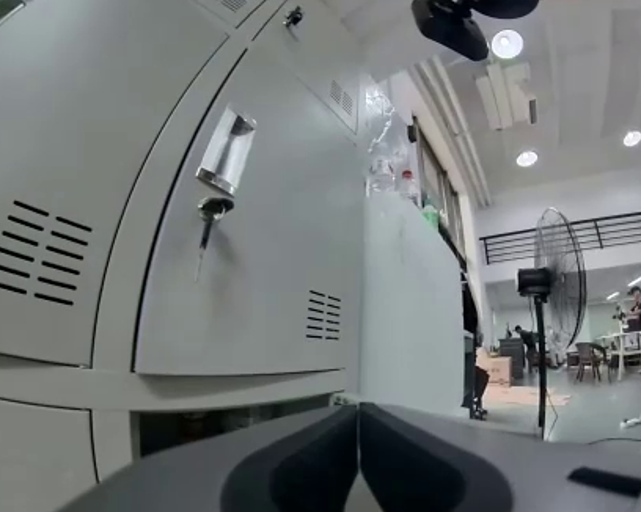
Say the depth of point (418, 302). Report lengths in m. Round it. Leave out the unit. 0.43
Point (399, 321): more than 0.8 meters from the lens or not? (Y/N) N
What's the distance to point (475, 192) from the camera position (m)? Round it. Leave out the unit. 5.76
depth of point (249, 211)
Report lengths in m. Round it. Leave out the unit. 0.24
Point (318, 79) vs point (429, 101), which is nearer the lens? point (318, 79)
